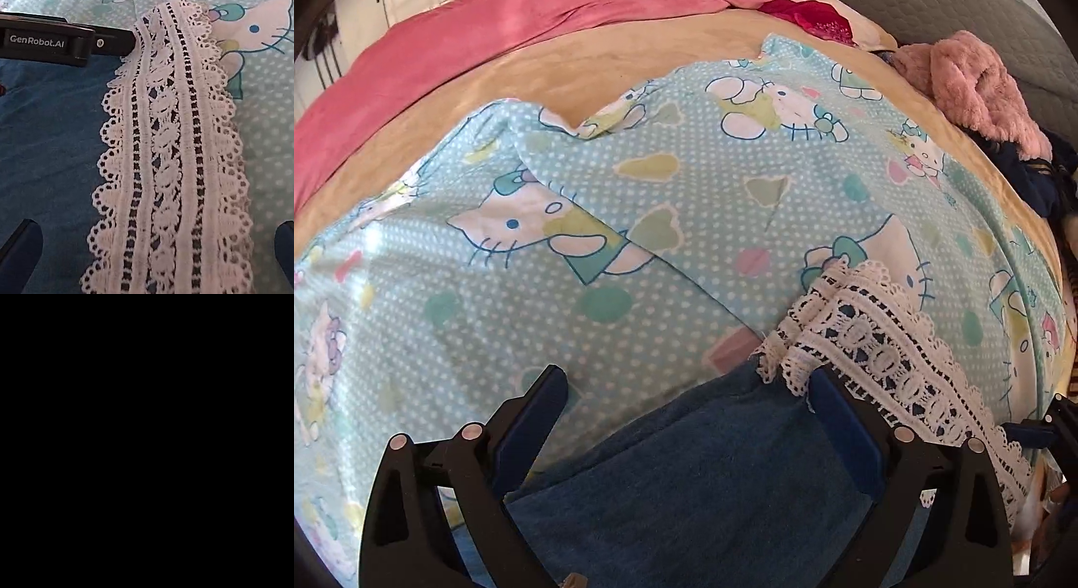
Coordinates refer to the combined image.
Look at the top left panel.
Prompt: distance camera the blue pants near x=30, y=182
Report lengths in centimeters. No need to be exact. Write numbers in words.
Response: Fifteen centimetres

Prompt: From the camera, how far is the spot at pixel x=67, y=1? Report lengths in centimeters. No need to be exact. Write numbers in words.
Response: Twenty-nine centimetres

Prompt: Tell me how far into the scene the spot at pixel x=238, y=106 sits, measured from the camera. Report lengths in centimeters. No need to be exact. Write numbers in words.
Response: Fifteen centimetres

